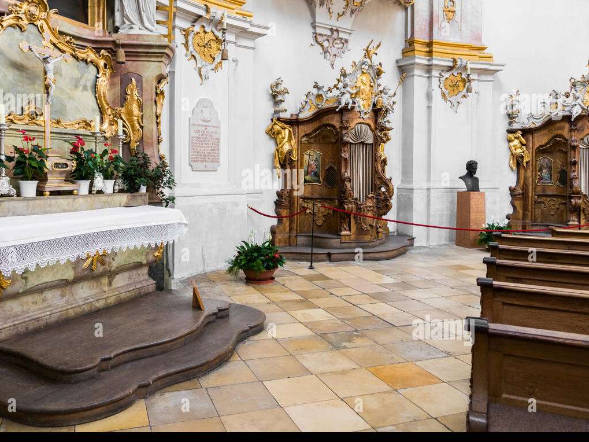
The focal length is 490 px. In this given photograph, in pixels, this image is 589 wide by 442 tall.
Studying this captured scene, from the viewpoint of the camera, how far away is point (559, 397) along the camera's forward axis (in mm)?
2917

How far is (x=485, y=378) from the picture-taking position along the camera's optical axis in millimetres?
2952

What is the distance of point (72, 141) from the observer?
19.6ft

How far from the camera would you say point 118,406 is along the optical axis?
3.66m

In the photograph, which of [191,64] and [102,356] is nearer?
[102,356]

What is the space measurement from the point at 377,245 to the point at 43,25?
752 centimetres

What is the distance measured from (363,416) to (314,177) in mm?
7518

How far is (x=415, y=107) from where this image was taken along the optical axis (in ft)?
40.8

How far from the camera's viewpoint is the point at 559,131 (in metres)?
13.0

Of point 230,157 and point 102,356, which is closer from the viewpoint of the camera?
point 102,356

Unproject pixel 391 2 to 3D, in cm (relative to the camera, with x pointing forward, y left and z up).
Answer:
(1230, -244, 549)

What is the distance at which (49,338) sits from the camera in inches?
173

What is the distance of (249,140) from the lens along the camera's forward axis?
31.9 feet

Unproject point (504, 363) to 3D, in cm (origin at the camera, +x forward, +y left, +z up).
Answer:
(300, -125, -84)

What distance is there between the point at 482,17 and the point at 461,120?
3082mm

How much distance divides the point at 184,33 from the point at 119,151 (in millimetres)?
2729

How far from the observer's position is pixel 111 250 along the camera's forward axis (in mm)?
5063

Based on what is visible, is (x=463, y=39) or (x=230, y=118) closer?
(x=230, y=118)

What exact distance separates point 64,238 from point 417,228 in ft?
31.8

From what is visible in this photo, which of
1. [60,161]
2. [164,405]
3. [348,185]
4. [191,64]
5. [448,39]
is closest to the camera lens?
[164,405]

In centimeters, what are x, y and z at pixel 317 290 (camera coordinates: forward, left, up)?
(745, -34, -105)

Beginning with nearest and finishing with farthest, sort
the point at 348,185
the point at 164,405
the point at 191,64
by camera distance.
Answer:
1. the point at 164,405
2. the point at 191,64
3. the point at 348,185

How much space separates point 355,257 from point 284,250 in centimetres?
144
